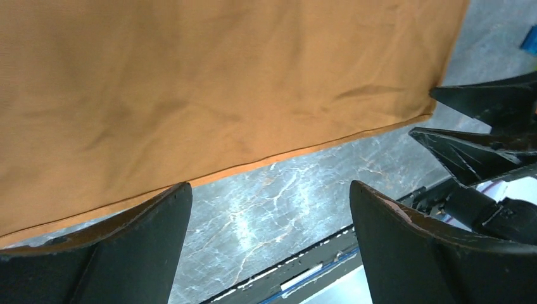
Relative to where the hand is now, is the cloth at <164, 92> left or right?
left
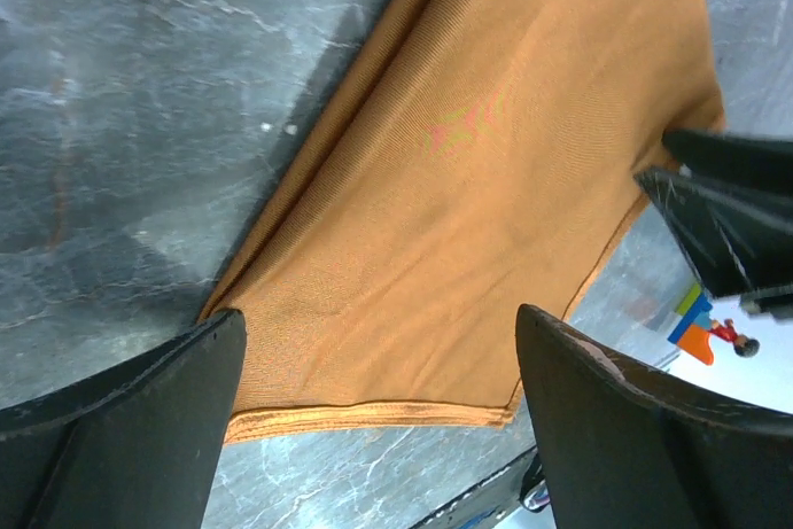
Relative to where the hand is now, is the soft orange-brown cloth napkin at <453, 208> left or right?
right
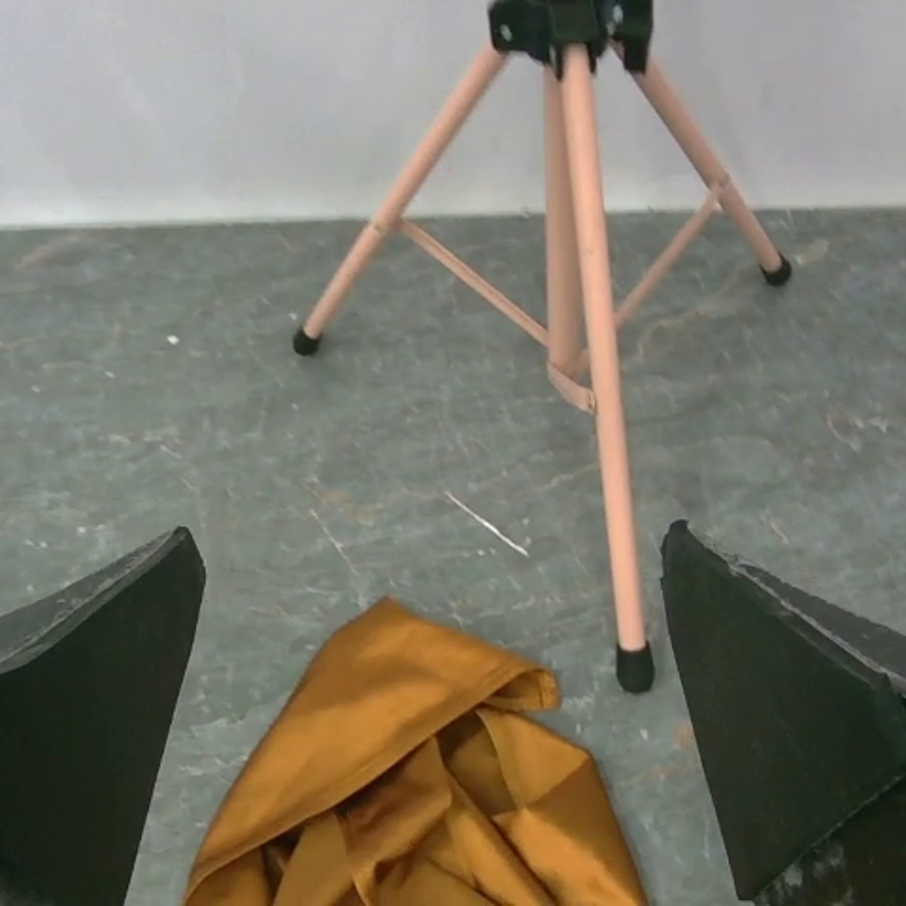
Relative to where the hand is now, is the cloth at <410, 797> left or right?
left
